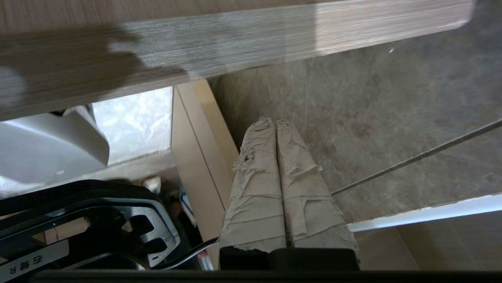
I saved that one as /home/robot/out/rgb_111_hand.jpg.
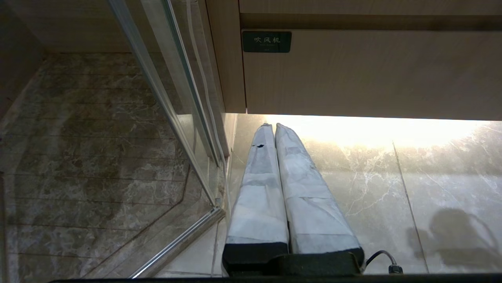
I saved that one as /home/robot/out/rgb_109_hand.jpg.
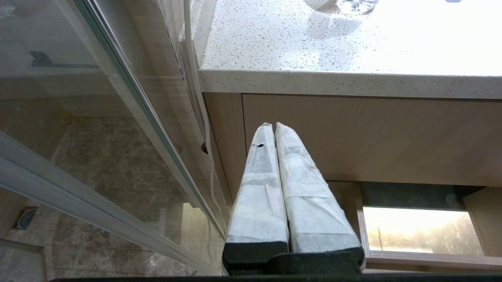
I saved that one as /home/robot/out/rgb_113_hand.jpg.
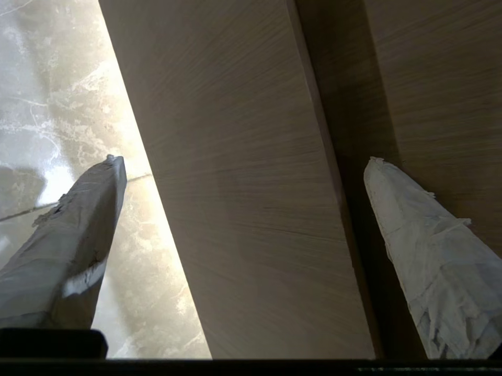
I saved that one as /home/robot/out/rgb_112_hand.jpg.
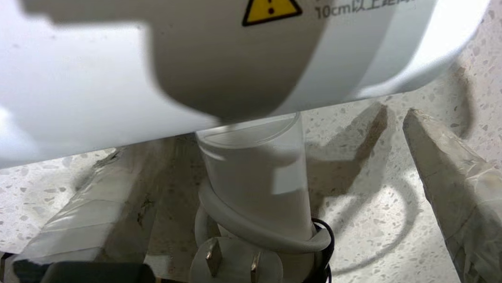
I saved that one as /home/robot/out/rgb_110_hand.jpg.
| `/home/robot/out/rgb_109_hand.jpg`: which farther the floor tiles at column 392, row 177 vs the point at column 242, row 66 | floor tiles at column 392, row 177 |
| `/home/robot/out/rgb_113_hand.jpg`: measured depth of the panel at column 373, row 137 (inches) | 17.9 |
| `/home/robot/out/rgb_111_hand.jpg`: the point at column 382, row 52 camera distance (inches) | 11.6 |
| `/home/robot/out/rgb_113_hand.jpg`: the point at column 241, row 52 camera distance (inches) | 12.4 |
